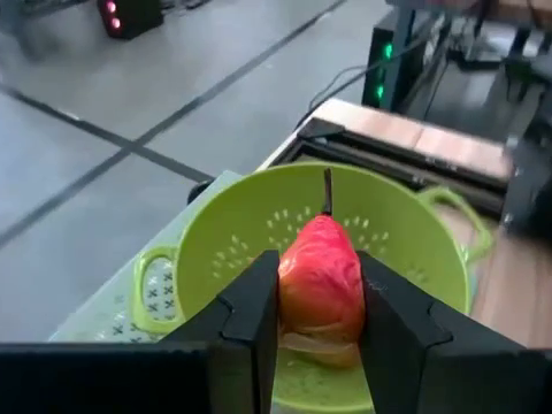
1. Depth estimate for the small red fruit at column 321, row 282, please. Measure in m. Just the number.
0.09
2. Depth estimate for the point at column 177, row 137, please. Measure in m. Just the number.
2.25
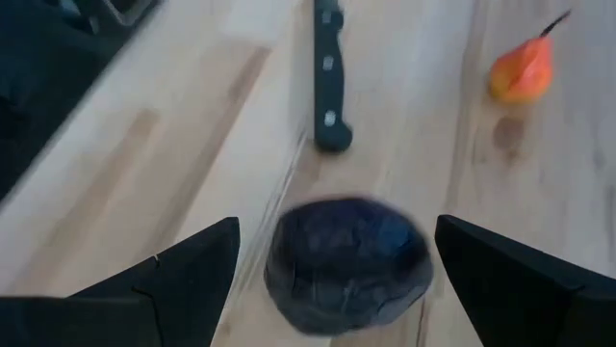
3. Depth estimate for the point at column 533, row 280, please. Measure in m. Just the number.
0.07
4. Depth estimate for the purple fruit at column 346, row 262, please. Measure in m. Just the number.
0.10
